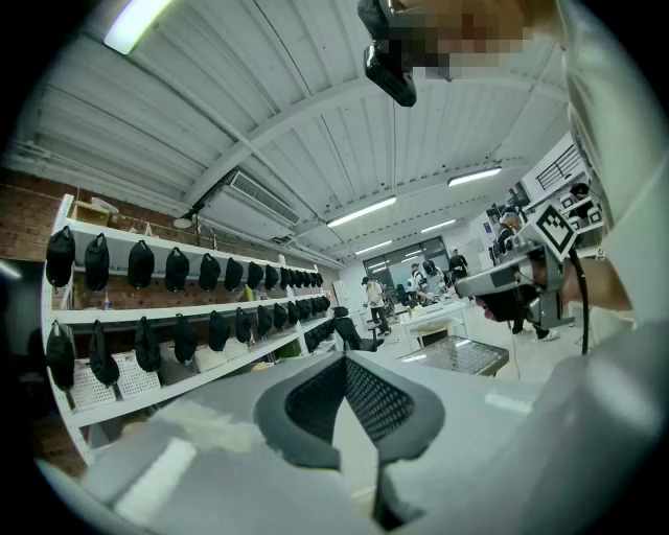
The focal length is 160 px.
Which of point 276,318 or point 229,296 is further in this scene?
point 229,296

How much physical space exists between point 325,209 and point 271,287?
5.702 feet

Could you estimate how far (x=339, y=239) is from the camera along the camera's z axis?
4120mm

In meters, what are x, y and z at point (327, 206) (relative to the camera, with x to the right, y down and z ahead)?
(-0.165, -1.121, 2.563)

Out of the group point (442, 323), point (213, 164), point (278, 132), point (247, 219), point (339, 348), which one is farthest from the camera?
point (339, 348)

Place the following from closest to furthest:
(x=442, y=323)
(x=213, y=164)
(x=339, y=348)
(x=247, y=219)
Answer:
1. (x=213, y=164)
2. (x=442, y=323)
3. (x=247, y=219)
4. (x=339, y=348)

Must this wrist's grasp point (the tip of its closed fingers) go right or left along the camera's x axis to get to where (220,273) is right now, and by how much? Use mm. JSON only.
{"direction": "left", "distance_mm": 833}

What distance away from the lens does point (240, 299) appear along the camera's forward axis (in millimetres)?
1801

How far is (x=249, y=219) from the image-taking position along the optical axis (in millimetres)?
1825

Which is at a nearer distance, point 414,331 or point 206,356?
point 206,356

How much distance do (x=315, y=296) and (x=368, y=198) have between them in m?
1.86

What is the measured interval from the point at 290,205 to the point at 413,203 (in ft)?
8.35

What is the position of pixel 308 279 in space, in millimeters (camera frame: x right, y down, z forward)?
(-412, 110, 2246)

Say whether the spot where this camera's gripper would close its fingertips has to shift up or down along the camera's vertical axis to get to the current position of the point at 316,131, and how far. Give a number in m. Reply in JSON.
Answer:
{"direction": "up", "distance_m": 1.447}

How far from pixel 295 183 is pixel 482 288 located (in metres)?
2.21

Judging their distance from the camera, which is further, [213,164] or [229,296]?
[229,296]

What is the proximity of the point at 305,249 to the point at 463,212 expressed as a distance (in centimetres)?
431.0

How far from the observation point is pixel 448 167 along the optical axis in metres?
2.00

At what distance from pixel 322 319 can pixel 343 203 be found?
1.96 metres

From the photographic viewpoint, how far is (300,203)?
2315 millimetres

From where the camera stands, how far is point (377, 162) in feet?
6.00

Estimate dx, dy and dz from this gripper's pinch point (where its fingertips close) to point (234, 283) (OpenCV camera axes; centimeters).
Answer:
(-80.7, 3.8, 98.8)

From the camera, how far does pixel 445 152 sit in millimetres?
1678

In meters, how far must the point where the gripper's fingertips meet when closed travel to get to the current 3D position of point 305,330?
1.92

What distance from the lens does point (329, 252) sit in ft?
14.68

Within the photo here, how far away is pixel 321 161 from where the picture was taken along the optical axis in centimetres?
163.8

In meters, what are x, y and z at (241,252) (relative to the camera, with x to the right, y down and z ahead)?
(-1.382, -0.285, 2.071)
